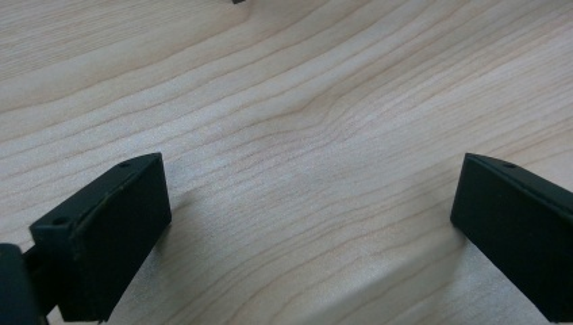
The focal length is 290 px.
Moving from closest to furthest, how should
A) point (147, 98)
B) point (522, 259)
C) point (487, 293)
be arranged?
point (522, 259), point (487, 293), point (147, 98)

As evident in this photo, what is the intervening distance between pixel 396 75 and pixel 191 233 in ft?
0.391

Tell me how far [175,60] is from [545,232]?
0.507ft

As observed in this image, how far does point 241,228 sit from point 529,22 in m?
0.193

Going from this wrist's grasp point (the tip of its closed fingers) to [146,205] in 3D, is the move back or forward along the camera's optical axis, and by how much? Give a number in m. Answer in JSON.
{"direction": "back", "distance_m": 0.032}

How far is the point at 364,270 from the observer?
0.353 feet

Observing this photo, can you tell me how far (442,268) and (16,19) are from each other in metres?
0.241

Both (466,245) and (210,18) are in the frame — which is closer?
(466,245)

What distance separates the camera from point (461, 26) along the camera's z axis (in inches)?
6.38

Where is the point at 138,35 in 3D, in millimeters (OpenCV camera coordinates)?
(-78, -67, 153)

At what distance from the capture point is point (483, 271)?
0.108m

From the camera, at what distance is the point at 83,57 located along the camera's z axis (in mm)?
146

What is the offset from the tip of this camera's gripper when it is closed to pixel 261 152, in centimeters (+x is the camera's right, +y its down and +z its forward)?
(-2.0, -1.2, 1.1)

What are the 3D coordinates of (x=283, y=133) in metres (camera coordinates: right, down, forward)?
(-0.002, -0.013, 0.129)

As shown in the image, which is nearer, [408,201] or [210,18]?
[408,201]

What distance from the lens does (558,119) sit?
0.135m

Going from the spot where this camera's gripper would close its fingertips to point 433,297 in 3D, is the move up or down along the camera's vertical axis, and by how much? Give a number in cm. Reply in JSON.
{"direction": "down", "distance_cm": 4.0}

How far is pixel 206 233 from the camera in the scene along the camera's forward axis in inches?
4.40

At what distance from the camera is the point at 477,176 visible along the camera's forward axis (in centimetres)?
7.9

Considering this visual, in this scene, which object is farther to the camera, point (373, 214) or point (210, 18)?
point (210, 18)

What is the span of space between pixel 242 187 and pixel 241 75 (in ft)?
0.192

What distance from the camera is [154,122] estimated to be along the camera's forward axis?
0.130 metres

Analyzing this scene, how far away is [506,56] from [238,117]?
143 millimetres

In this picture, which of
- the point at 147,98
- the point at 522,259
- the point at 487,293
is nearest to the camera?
the point at 522,259

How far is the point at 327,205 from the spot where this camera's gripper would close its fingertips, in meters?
0.011

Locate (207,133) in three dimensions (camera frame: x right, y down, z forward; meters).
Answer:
(-0.034, -0.013, 0.128)

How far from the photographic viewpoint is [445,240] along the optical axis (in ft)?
0.367
